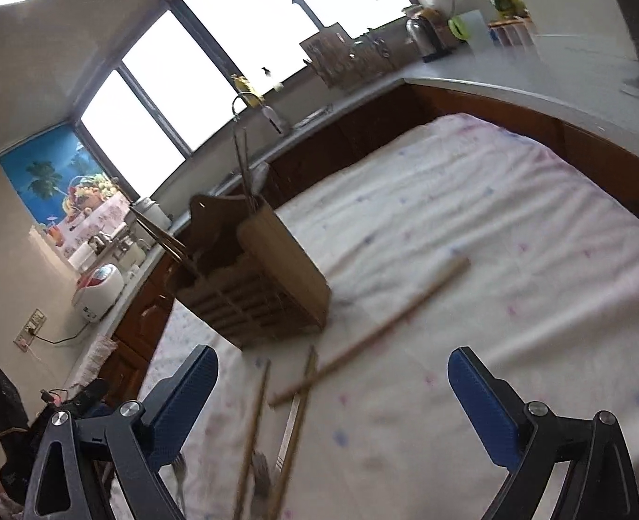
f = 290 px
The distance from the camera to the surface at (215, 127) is 1855mm.
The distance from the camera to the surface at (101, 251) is 1534mm.
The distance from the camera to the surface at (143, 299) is 1160mm.
